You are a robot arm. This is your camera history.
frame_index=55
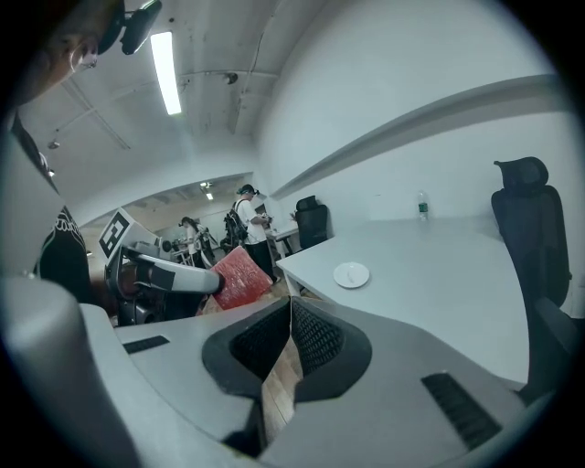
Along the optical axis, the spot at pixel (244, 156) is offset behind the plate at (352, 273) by 2.27 m.
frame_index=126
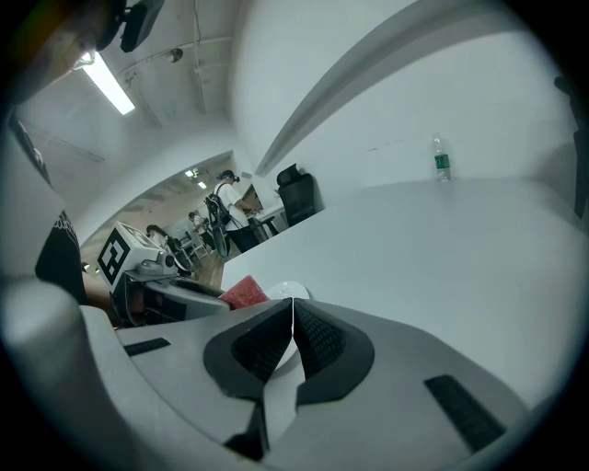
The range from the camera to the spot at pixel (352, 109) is 0.65 m.
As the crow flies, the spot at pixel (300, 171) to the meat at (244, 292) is 1.56 m.
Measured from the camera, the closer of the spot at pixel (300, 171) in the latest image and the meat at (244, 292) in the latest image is the meat at (244, 292) in the latest image.
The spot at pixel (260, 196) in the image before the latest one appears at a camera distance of 3.14 m.
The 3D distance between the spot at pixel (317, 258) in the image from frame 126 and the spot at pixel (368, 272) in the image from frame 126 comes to 0.14 m.
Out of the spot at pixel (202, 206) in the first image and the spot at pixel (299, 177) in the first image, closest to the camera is the spot at pixel (299, 177) in the first image.
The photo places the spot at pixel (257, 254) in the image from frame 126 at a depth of 0.55 m.
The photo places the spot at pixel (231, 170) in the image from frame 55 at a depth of 2.65 m.
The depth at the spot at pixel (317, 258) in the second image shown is 0.34 m.
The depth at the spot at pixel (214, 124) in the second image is 2.10 m.
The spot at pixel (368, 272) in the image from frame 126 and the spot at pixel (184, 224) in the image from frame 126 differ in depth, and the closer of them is the spot at pixel (368, 272) in the image from frame 126.
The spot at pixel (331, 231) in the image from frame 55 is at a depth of 1.82 m.
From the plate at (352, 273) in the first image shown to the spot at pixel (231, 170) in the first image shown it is 3.03 m.
